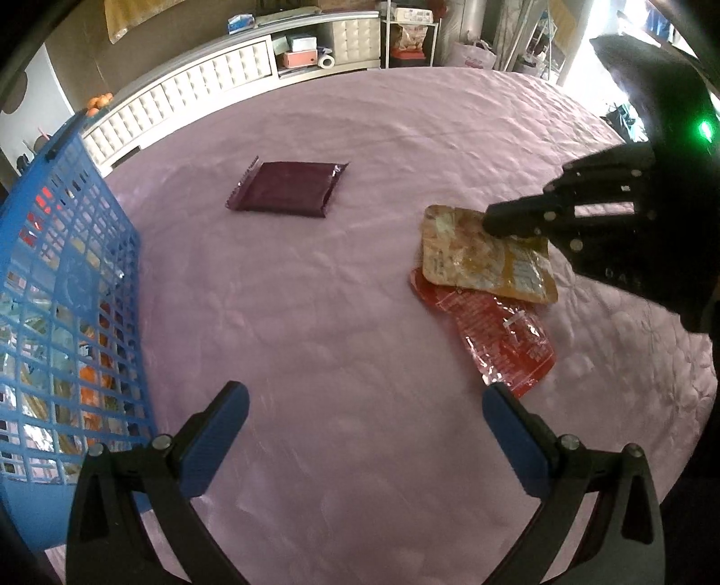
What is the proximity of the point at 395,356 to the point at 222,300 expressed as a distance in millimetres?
107

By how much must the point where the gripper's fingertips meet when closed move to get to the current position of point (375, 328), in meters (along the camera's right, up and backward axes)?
(0.006, 0.021, -0.015)

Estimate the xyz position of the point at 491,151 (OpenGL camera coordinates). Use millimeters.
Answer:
(119, 142, -211)

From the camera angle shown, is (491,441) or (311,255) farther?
(311,255)

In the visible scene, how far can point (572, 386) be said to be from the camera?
5.02 inches

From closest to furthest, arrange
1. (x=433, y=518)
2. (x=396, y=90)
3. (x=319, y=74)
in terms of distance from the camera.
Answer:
(x=433, y=518) → (x=396, y=90) → (x=319, y=74)

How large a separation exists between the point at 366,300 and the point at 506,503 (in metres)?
0.141

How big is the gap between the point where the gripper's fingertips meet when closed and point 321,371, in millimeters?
22

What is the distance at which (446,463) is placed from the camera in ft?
0.379

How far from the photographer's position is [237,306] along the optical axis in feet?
0.494

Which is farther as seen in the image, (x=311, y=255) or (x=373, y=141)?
(x=373, y=141)

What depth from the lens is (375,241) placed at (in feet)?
0.549

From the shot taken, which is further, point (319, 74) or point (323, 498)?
point (319, 74)

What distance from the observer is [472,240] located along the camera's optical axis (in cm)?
15.6

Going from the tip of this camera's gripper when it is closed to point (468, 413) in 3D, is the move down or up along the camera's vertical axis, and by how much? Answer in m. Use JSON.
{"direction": "down", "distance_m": 0.022}

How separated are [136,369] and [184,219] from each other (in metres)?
0.124

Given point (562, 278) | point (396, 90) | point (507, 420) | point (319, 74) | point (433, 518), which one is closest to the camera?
point (507, 420)

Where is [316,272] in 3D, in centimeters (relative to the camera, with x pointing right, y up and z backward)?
(-2.8, 1.7, -15.9)

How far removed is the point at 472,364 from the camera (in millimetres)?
136

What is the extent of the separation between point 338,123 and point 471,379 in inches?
9.64

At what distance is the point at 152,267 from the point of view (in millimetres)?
163

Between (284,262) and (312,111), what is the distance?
0.193 meters

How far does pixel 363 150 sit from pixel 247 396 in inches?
7.92

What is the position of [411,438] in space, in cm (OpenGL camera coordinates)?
(2.3, -6.6, -12.2)

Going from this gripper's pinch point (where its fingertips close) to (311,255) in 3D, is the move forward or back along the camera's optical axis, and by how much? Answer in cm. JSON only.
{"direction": "forward", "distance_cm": 3.3}

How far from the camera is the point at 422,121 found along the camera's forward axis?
8.95 inches

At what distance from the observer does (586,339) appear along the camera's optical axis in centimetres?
13.9
